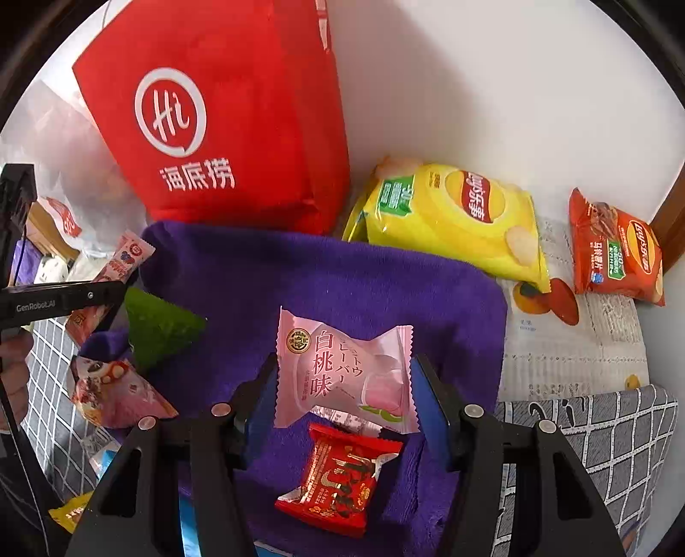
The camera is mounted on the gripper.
**Find the depth of the spot at (165, 128). Answer in mm. Tell me briefly.**
About 143mm from the camera.

**Need depth of the purple towel at (343, 274) from the camera. Answer in mm. Answer in a sentence.**
The purple towel at (343, 274) sits about 203mm away.

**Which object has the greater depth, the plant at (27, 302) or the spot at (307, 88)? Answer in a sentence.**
No plant in view, so I can't say.

**how far away is the peach-flavour pack from the camera in this shot
Answer in mm. Tell me briefly.**
Roughly 100mm.

